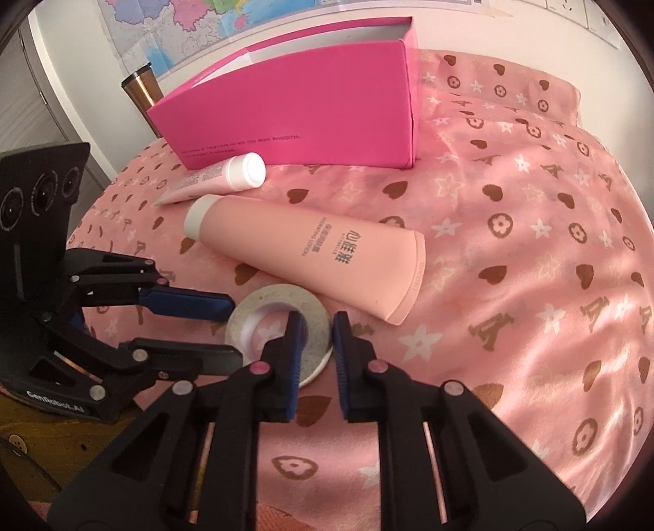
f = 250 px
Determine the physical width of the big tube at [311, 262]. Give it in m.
0.047 metres

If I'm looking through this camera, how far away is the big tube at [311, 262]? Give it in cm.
13.5 centimetres

